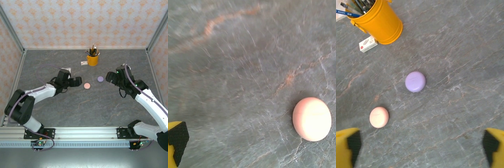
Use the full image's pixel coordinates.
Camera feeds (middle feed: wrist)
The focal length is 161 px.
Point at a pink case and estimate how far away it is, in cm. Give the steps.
Pixel: (311, 119)
Edge pixels: (311, 97), (311, 141)
Apparent size = 141 - 97 = 44 px
Real size ~ 4.8 cm
Depth = focal length * real size / apparent size = 161 * 4.8 / 44 = 17.6 cm
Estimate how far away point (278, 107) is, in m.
0.188
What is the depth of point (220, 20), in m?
0.188
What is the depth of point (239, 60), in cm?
18.5
